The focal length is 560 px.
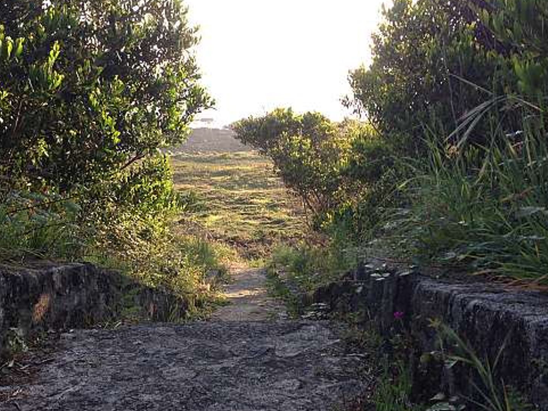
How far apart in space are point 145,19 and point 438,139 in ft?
14.6

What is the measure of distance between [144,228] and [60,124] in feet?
7.03

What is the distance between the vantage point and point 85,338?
3.87m

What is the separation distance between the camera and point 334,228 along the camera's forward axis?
9.98m

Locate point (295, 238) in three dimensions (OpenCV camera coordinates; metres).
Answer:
(0.83, 1.31, 22.23)

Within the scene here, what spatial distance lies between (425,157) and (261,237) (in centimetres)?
1723

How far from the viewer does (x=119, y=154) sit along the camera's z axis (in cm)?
679

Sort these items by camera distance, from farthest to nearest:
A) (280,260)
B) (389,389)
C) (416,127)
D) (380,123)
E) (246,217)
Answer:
(246,217)
(280,260)
(380,123)
(416,127)
(389,389)

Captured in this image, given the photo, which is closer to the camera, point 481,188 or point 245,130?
point 481,188

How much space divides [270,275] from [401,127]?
6.30 meters

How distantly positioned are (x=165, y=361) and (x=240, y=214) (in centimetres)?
2499

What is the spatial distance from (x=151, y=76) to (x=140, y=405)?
19.0 ft

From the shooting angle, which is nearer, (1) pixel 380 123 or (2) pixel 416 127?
(2) pixel 416 127

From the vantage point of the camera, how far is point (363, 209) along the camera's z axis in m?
8.20

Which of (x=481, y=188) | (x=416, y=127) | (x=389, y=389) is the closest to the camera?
(x=389, y=389)

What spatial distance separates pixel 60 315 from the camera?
13.3 ft

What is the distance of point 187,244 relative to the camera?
13.9m

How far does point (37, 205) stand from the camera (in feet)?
13.8

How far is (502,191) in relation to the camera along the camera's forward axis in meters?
3.26

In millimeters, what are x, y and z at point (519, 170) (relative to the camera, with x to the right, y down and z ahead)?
(1358, -193, 3168)

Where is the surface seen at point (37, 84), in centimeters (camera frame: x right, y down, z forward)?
(-236, -121, 547)

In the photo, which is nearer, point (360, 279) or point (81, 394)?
point (81, 394)

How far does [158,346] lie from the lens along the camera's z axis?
3.70 metres
